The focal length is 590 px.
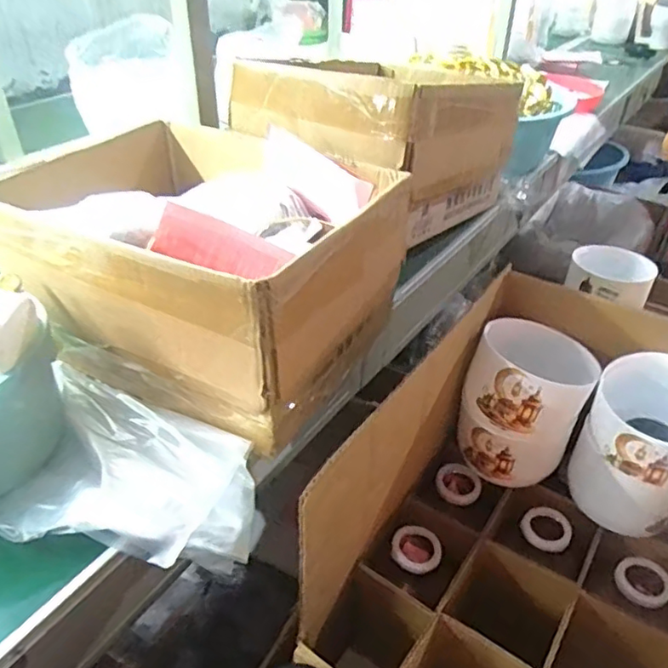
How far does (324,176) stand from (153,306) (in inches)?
12.77

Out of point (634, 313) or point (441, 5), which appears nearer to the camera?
point (634, 313)

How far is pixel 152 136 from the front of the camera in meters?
0.729

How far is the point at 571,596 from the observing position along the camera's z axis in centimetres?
61.5

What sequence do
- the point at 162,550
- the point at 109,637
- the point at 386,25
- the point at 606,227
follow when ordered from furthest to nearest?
1. the point at 386,25
2. the point at 606,227
3. the point at 109,637
4. the point at 162,550

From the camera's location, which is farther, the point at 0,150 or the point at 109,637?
the point at 0,150

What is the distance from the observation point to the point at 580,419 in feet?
2.221

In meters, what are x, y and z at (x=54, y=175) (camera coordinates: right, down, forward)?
(-0.289, -0.163, 0.618)

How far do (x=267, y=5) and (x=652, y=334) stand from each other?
92.56 inches

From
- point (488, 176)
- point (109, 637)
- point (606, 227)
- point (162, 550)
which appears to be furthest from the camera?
point (606, 227)

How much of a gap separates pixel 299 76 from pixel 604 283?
22.66 inches

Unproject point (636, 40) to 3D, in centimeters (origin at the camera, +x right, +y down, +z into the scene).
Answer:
(100.8, -97.5, 200.5)

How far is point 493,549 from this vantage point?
2.167 ft

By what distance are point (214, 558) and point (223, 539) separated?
19 millimetres

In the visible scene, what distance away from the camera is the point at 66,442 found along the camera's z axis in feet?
1.806

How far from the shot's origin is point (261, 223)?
0.690 m

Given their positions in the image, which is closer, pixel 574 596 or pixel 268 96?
pixel 574 596

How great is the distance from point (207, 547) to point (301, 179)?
44.8cm

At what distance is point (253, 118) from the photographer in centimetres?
77.6

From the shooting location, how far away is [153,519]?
0.466 metres

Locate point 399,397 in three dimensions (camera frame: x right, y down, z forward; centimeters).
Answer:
(6.0, 5.8, 53.8)

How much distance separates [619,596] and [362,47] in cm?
158.6

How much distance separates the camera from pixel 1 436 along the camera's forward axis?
51.9 cm
